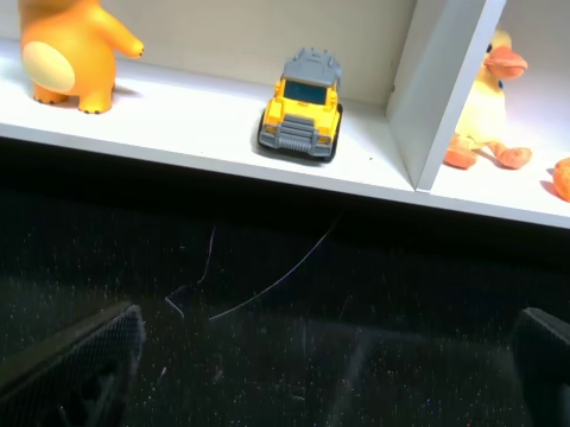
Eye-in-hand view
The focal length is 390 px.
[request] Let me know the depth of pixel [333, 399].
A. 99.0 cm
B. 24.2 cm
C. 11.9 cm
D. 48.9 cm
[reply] B
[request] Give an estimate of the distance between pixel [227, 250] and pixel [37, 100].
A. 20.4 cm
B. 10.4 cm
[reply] A
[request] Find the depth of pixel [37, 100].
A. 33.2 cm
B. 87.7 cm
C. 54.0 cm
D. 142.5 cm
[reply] A
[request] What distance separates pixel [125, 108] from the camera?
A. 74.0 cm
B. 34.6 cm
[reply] B
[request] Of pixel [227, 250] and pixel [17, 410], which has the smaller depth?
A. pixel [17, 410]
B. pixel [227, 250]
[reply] A
